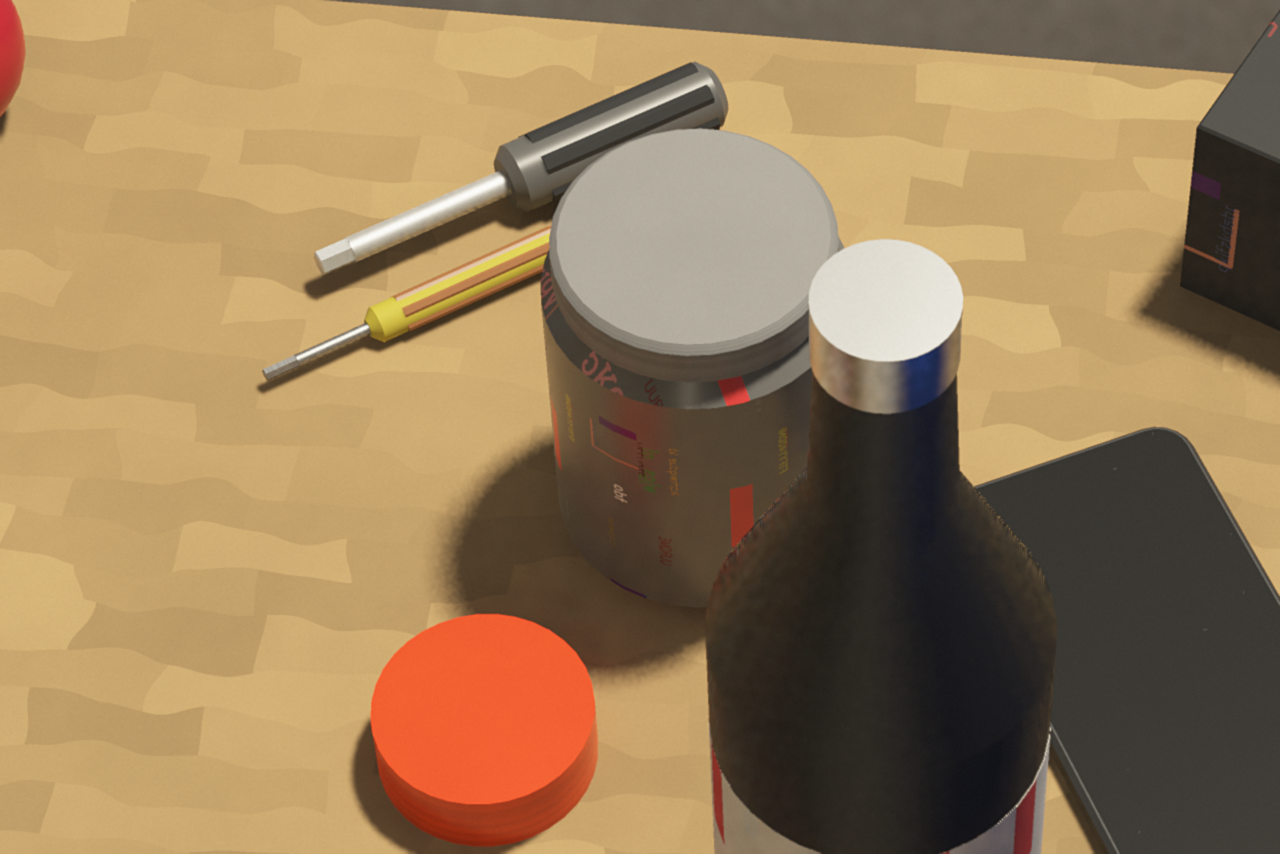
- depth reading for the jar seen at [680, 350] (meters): 1.070
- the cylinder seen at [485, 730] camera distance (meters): 1.117
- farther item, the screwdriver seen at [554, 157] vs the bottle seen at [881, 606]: screwdriver
